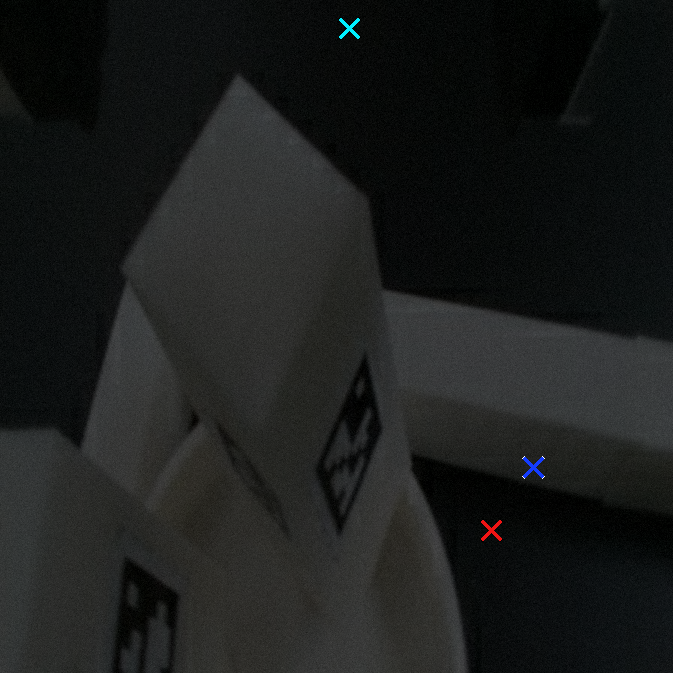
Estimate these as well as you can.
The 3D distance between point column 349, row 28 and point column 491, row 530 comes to 154 millimeters.
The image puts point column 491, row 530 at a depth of 166 millimeters.
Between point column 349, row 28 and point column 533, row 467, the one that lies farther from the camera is point column 349, row 28.
